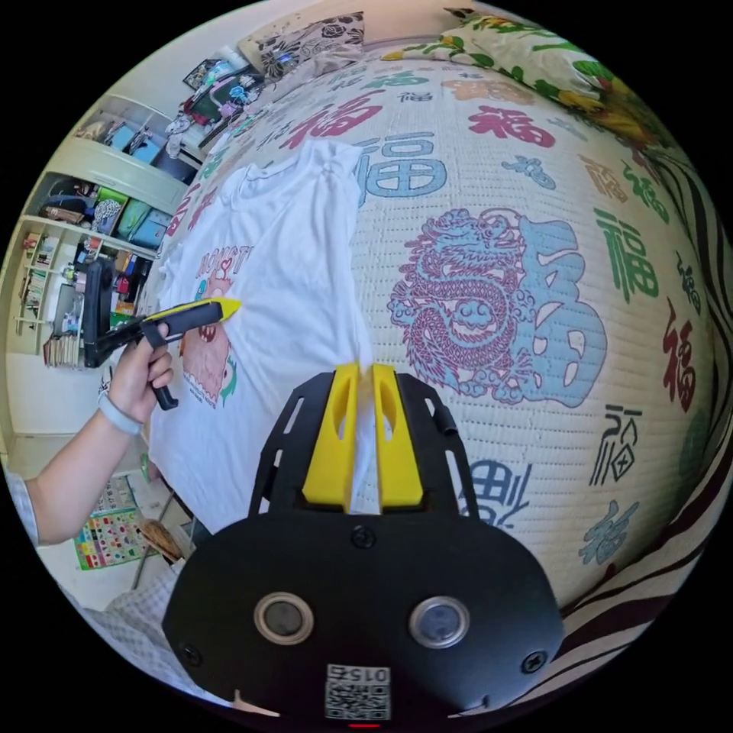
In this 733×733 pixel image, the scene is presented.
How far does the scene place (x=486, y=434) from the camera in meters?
0.135

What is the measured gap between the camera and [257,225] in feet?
0.751

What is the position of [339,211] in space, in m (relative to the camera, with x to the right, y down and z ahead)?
(-0.029, -0.166, 0.183)

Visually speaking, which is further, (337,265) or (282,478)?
(337,265)

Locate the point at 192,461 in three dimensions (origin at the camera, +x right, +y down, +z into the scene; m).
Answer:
(-0.298, 0.149, 0.276)

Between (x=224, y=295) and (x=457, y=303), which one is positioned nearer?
(x=457, y=303)

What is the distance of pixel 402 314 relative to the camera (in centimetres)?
15.8

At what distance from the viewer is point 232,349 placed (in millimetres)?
229

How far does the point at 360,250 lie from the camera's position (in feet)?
0.565

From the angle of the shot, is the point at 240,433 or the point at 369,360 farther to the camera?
the point at 240,433

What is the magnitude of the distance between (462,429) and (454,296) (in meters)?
0.096

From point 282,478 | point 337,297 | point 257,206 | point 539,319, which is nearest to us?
point 282,478

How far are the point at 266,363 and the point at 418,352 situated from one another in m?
0.150

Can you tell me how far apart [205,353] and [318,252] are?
21.4 centimetres

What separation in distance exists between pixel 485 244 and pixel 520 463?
0.168m

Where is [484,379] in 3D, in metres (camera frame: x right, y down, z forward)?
(0.082, 0.004, 0.137)

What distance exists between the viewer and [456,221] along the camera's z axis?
0.144 metres

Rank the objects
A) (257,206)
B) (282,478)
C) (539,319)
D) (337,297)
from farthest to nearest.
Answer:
(257,206)
(337,297)
(539,319)
(282,478)

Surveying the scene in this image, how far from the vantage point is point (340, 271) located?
178 millimetres

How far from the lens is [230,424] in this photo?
22.7cm

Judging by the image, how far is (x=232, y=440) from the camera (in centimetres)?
22.6

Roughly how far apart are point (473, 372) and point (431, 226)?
4.92 inches

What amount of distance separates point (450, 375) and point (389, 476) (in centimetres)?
10.1
